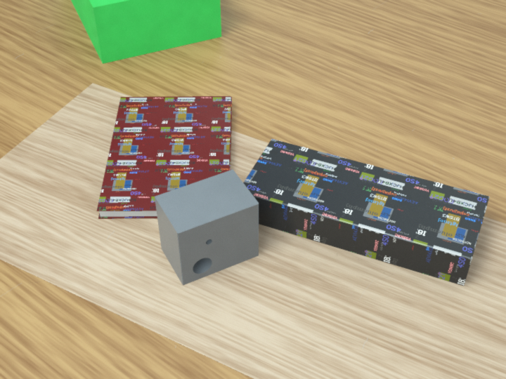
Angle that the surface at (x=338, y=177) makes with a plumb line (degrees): 90 degrees
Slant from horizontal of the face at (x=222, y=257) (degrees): 90 degrees
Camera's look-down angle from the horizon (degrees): 43 degrees
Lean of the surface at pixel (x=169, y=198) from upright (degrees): 90 degrees
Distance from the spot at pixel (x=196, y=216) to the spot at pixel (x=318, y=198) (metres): 0.12 m
